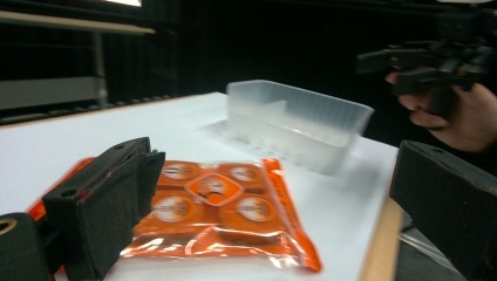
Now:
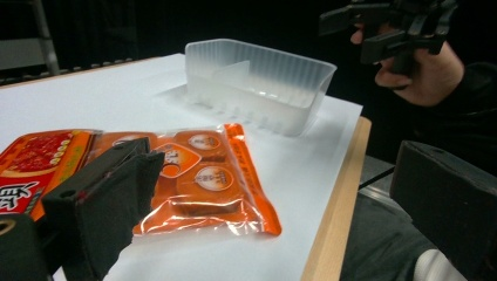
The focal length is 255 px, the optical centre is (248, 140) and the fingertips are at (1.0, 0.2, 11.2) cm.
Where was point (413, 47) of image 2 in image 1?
[445, 84]
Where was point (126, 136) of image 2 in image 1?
[172, 164]
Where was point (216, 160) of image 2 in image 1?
[256, 192]
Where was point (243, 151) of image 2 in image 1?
[281, 185]
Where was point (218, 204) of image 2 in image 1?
[259, 234]
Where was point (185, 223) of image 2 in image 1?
[228, 250]
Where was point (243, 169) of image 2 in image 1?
[282, 202]
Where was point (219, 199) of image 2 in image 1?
[260, 230]
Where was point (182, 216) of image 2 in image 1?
[225, 243]
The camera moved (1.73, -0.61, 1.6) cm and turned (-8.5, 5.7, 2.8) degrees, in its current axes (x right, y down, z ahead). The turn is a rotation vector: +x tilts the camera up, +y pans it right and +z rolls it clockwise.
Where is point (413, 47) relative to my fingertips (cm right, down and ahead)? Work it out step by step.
In image 1: (445, 84)
Lens distortion: small
With the camera's turn undone = (445, 84) rotated by (8.5, -5.7, -2.8) degrees = (411, 39)
Parallax in y = 39 − 47 = -8 px, too small to triangulate
Depth by eye ≈ 24.6 cm
Right of the camera ≈ 16.0 cm
Down from the camera ≈ -9.1 cm
Offset = (right, down, depth) − fingertips = (16.0, -9.1, 24.6) − (1.0, 0.2, 11.2) = (15.0, -9.3, 13.4) cm
Is that point where the fingertips would close? no
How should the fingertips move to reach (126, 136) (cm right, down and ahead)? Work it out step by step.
In image 1: (172, 164)
Lens distortion: small, but there's too little parallax to triangulate reliably
Depth by eye ≈ 29.1 cm
Right of the camera ≈ -14.1 cm
Down from the camera ≈ -0.5 cm
Offset = (right, down, depth) − fingertips = (-14.1, -0.5, 29.1) − (1.0, 0.2, 11.2) = (-15.1, -0.7, 17.9) cm
Is that point where the fingertips would close? no
